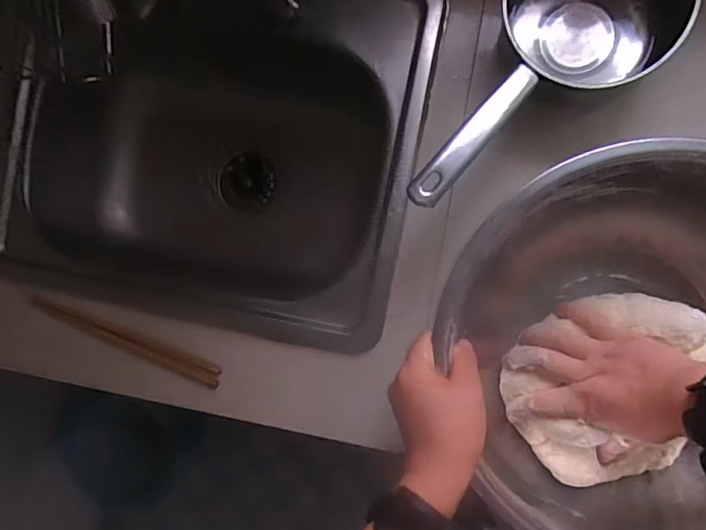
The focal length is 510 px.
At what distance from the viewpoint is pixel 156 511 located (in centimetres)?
115.2

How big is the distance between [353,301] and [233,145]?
1.047ft

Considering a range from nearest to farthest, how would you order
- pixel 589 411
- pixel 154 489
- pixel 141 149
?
pixel 589 411 → pixel 141 149 → pixel 154 489

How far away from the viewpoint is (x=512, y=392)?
0.453 meters

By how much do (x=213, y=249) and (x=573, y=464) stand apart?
52.2cm

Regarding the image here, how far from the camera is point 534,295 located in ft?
1.585

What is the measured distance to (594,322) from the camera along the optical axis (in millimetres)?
440

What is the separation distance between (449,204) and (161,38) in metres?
0.414

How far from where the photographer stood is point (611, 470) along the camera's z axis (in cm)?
43.8

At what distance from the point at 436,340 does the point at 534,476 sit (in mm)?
179

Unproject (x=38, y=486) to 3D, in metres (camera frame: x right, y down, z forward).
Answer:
(-0.677, 0.480, 1.052)

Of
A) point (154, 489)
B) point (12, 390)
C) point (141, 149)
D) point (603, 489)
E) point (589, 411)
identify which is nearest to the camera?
point (589, 411)

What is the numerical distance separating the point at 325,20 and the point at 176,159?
10.96 inches

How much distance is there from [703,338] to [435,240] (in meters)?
0.245

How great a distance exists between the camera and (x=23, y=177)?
1.959 feet

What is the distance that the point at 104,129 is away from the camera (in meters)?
0.653

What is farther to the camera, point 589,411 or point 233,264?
point 233,264

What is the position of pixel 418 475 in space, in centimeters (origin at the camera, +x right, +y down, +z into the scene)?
(4.6, 14.6, 33.7)

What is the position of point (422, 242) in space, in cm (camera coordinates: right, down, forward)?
(7.1, -2.1, 52.0)

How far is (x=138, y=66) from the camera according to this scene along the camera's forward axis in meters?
0.649

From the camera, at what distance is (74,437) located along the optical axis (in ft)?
3.608

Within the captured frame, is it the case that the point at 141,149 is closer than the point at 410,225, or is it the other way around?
the point at 410,225

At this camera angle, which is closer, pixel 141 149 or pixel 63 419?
pixel 141 149
